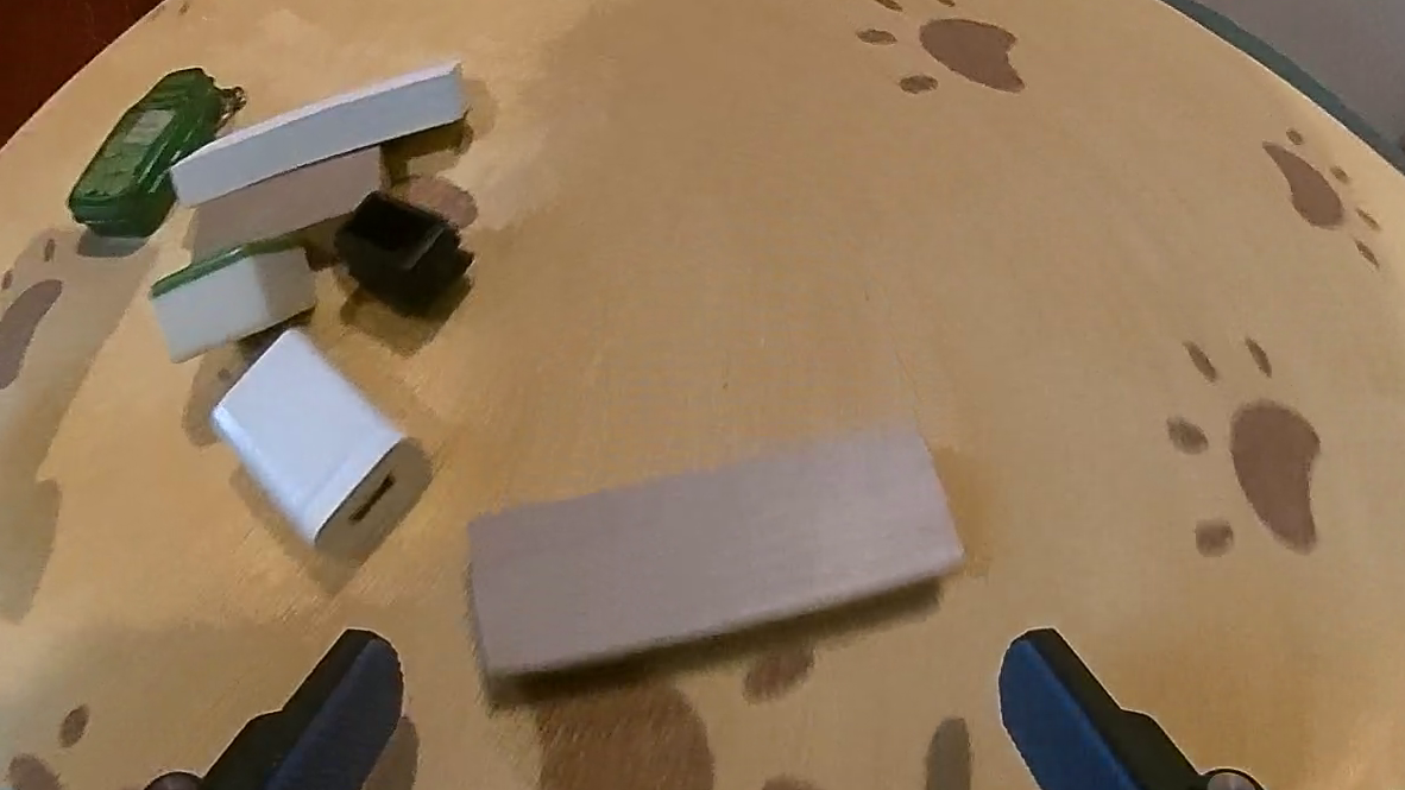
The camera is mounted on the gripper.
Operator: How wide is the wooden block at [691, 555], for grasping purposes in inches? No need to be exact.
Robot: 1 inch
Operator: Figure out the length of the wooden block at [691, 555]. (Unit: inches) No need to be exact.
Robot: 3 inches
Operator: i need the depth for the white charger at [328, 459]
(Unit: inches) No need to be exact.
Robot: 5 inches
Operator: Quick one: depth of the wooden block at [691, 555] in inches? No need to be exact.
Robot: 5 inches
